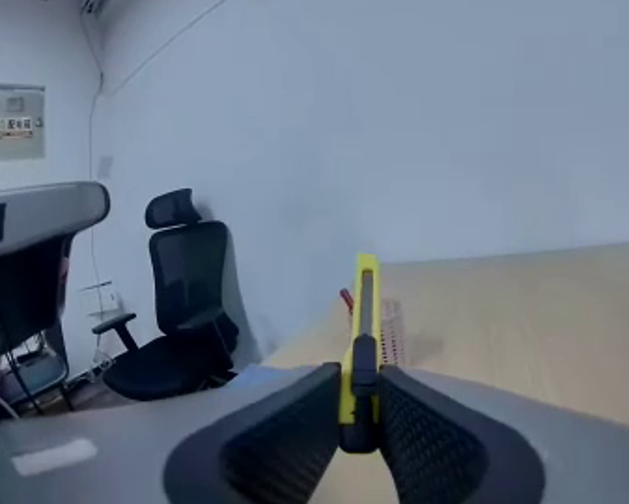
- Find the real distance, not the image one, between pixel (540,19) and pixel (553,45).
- Around 0.094 metres, point to point.
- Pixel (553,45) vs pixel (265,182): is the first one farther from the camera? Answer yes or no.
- No.
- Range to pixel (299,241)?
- Roughly 1.132 metres.
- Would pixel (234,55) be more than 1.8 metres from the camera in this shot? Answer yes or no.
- No.
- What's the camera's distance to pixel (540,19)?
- 0.504 metres or so.
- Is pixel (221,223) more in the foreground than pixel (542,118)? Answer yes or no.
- No.
